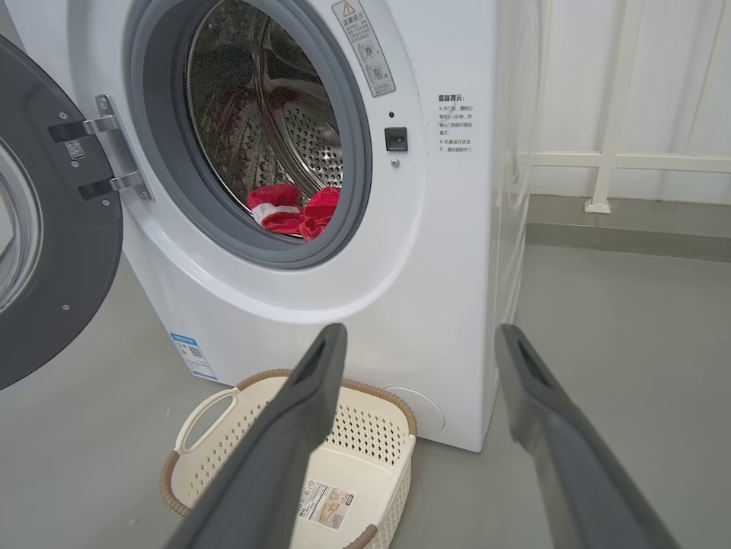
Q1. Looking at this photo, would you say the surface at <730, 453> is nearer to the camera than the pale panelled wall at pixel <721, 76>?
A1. Yes

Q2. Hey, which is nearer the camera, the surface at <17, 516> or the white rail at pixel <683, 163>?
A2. The surface at <17, 516>

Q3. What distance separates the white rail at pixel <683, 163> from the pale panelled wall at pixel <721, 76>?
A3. Around 229 mm

